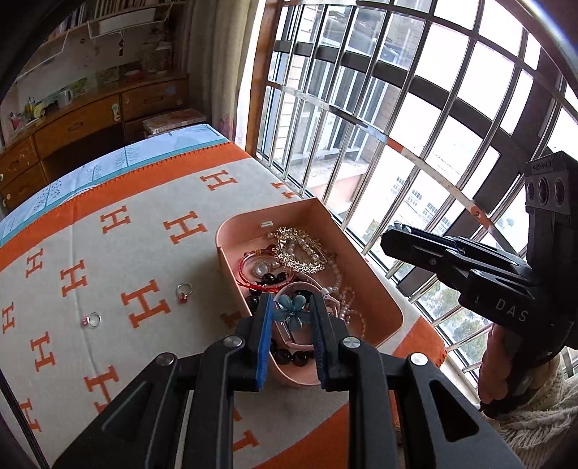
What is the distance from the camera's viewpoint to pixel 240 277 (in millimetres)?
226

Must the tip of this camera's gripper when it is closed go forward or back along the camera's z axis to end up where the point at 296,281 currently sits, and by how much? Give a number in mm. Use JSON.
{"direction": "forward", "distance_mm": 78}

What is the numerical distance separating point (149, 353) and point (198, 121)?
2.874 ft

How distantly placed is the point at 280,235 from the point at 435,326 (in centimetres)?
66.5

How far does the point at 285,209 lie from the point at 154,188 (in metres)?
0.22

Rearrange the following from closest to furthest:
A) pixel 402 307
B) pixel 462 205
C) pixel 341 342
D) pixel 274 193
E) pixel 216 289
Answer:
pixel 341 342 → pixel 216 289 → pixel 402 307 → pixel 274 193 → pixel 462 205

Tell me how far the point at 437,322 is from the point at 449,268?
66.5cm

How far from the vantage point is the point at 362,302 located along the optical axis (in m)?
0.23

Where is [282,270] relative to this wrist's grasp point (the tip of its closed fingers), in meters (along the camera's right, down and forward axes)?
(-0.006, -0.006, 0.110)

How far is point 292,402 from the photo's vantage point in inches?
6.34

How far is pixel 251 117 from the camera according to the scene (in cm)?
86.4

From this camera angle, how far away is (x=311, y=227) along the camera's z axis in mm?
281

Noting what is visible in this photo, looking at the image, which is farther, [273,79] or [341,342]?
[273,79]

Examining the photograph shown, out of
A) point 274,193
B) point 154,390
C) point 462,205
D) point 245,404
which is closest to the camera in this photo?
point 154,390

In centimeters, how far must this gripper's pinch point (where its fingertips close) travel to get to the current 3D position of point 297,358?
8.0

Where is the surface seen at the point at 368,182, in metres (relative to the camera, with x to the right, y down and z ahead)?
(0.242, -0.185, 0.618)

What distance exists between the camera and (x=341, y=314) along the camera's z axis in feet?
0.70

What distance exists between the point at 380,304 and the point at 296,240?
120mm

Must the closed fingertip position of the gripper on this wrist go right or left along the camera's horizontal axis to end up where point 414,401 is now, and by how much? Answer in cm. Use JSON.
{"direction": "right", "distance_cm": 4.1}

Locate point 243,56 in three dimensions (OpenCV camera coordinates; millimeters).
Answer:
(-134, -567, 480)

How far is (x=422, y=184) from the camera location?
480mm

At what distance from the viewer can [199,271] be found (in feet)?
0.75

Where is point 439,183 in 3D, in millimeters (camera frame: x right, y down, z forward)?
(372, -149, 440)

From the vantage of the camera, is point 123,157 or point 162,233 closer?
point 162,233

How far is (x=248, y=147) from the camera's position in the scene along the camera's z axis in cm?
98.0

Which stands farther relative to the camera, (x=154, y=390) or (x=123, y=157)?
(x=123, y=157)

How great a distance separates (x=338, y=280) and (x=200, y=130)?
1.515 ft
